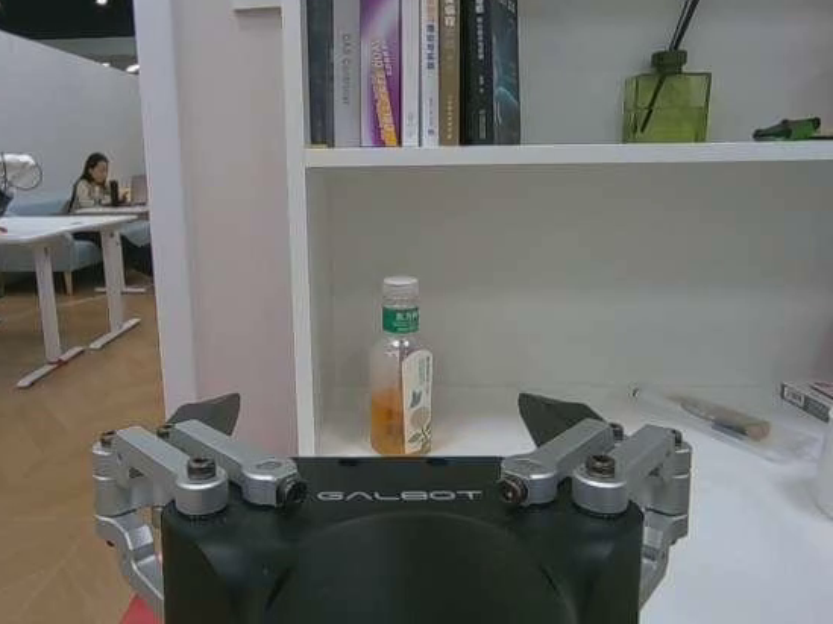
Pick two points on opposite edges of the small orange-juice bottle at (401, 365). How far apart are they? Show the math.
Actual span ~ 6.9 cm
Endpoints: (370, 365), (433, 365)
Span in the image = 433 - 370 = 63 px
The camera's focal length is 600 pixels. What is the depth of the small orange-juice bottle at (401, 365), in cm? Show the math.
Depth = focal length * actual span / span in the image = 600 * 6.9 / 63 = 65.7 cm
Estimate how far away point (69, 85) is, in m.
5.070
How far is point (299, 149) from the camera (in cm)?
58.1
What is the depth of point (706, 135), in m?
0.758
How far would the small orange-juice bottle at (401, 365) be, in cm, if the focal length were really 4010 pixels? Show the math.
Depth = focal length * actual span / span in the image = 4010 * 6.9 / 63 = 439.2 cm
